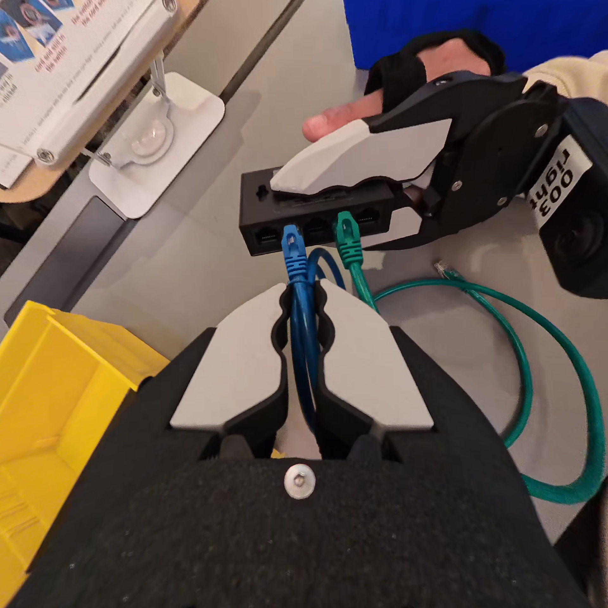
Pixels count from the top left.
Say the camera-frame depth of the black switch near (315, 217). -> about 135 mm
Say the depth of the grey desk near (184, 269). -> about 347 mm
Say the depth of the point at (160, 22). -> about 246 mm
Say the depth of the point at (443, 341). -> about 250 mm
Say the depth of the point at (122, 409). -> about 242 mm
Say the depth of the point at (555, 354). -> about 225 mm
